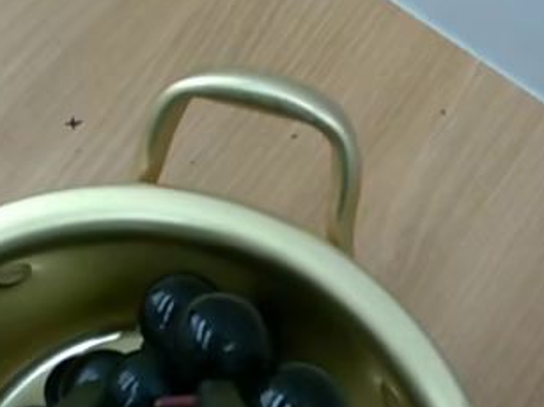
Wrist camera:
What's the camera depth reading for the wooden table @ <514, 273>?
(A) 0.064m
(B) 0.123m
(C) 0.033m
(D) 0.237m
D
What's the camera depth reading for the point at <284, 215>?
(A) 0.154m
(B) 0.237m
B
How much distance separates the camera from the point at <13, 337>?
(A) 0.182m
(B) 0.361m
A
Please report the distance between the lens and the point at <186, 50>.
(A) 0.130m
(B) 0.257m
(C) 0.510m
B
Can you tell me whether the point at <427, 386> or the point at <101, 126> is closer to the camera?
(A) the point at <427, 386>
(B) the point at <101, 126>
A
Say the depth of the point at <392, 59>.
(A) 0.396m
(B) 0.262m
B
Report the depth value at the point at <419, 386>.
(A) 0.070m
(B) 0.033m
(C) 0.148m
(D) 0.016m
C
